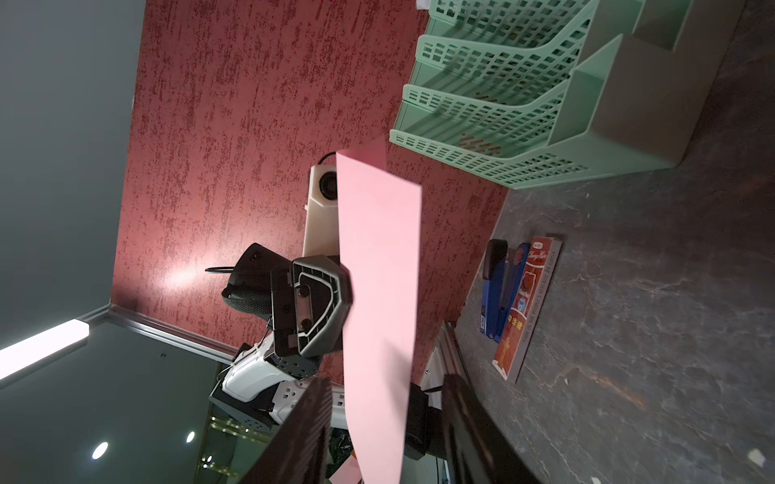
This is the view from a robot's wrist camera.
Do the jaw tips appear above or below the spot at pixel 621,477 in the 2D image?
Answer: Above.
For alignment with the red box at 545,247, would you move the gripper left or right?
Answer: Right.
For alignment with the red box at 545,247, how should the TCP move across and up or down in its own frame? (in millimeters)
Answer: Right by 223 mm, down by 93 mm.
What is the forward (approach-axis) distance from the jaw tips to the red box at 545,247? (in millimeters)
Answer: 271 mm.
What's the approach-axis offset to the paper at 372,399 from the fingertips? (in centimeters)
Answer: 2.0 cm.
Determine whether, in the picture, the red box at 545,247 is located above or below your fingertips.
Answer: Above.
